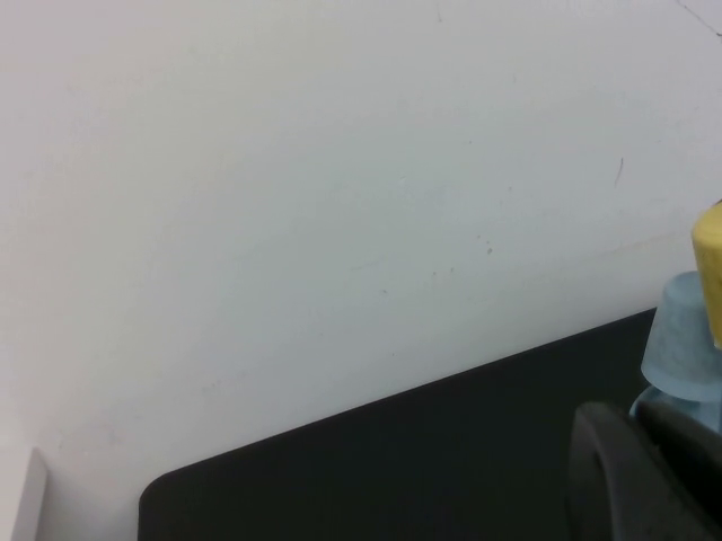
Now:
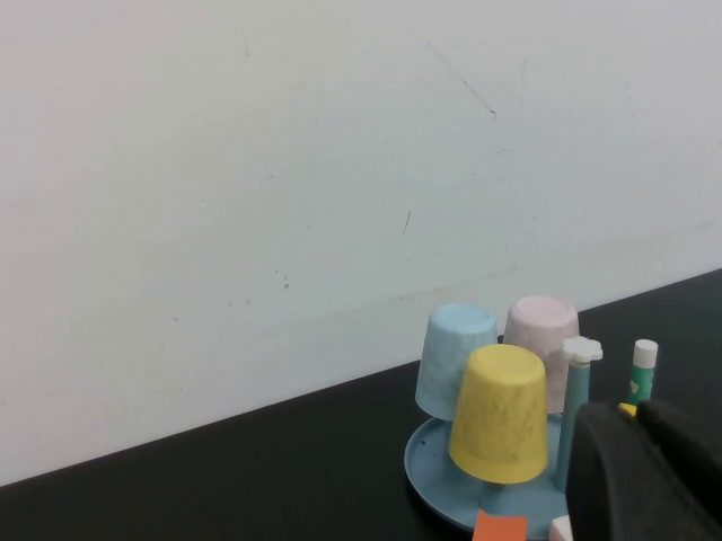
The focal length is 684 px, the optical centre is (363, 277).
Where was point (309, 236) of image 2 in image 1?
[510, 198]
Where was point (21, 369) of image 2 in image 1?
[253, 345]
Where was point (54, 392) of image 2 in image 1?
[282, 363]
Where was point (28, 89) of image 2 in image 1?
[237, 93]
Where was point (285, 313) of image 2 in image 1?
[489, 278]
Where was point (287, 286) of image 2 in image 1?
[489, 251]
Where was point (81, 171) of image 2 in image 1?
[289, 164]
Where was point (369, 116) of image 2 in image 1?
[573, 63]
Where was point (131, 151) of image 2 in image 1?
[332, 138]
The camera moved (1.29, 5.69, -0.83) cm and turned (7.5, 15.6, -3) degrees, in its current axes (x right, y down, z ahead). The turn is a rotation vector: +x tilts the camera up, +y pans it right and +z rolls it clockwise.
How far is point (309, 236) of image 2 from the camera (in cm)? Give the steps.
In image 1: (510, 198)
Lens distortion: small
Without the rotation = (510, 198) rotated by (-7.5, -15.6, 3) degrees = (323, 292)
Shift in y = 292 - 236 = 56 px
Pixels from centre = 292 - 277 = 15 px
Depth = (focal length * move down - pixels from centre * move ahead) / shift = (684 * 5.69 - 15 * (-0.83)) / 56 = (3891.96 - (-12.45)) / 56 = 3904.41 / 56 = 69.7 cm
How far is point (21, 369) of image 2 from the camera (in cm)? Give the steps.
In image 1: (253, 345)
Lens distortion: small
Without the rotation = (253, 345) rotated by (-7.5, -15.6, 3) degrees = (36, 436)
Shift in y = 436 - 369 = 67 px
Pixels from centre = 436 - 277 = 159 px
Depth = (focal length * move down - pixels from centre * move ahead) / shift = (684 * 5.69 - 159 * (-0.83)) / 67 = (3891.96 - (-131.97)) / 67 = 4023.93 / 67 = 60.1 cm
